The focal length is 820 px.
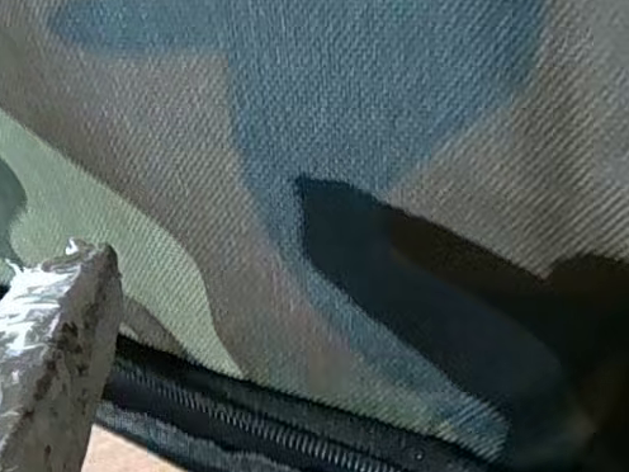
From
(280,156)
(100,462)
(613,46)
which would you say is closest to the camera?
(613,46)

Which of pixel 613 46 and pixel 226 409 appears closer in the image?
pixel 613 46

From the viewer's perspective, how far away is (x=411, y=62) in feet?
0.461

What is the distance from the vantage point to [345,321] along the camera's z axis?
16.7 centimetres

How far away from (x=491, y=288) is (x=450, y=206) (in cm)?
1.7

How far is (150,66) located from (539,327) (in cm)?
9.2

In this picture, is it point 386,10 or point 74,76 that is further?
point 74,76

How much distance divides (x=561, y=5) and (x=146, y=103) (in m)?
0.087

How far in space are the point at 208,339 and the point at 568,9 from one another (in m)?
0.107

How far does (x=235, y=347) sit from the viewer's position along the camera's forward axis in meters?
0.186

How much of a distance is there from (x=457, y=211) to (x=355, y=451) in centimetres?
6.1

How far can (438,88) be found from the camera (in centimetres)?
13.9

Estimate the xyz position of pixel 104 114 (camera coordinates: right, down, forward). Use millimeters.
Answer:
(-45, -25, 181)

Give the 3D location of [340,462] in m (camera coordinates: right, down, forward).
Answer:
(0.006, 0.050, 0.176)

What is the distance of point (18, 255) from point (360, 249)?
106 millimetres

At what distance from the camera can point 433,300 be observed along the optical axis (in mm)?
154

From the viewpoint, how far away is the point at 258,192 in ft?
0.547

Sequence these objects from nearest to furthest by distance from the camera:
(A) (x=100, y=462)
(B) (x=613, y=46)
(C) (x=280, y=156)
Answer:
1. (B) (x=613, y=46)
2. (C) (x=280, y=156)
3. (A) (x=100, y=462)

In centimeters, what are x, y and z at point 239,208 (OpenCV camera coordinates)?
(-1.5, -0.5, 17.1)

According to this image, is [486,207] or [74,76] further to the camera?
[74,76]

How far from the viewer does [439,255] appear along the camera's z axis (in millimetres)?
150

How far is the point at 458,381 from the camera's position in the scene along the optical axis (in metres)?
0.158

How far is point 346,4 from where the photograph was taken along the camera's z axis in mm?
142
